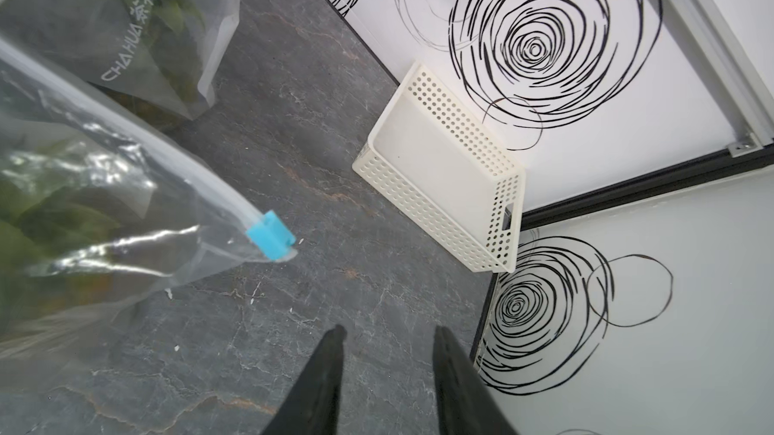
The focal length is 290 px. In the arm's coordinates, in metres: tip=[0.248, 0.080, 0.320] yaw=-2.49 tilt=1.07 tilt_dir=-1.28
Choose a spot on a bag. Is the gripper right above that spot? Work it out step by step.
Bag: at (127, 12)
Going straight down, the gripper lands at: (241, 342)
Offset right in the picture ~ -0.143 m
Offset up in the picture ~ 0.181 m
Picture right, in the arm's axes = (cos(yaw), sin(yaw)) = (cos(-2.49), sin(-2.49)) = (-0.795, -0.606)
Picture up, in the arm's axes = (-sin(yaw), cos(yaw)) = (0.606, -0.795)
Move = offset right * picture right + offset up * picture up = -0.143 * (-0.795, -0.606) + 0.181 * (0.606, -0.795) = (0.223, -0.057) m
New position = tip + move = (0.248, 0.080) + (0.223, -0.057) = (0.471, 0.023) m
Distance to move = sqrt(0.223**2 + (-0.057)**2) = 0.230 m
Lined up (within 0.02 m)? 0.230 >= 0.02, so no
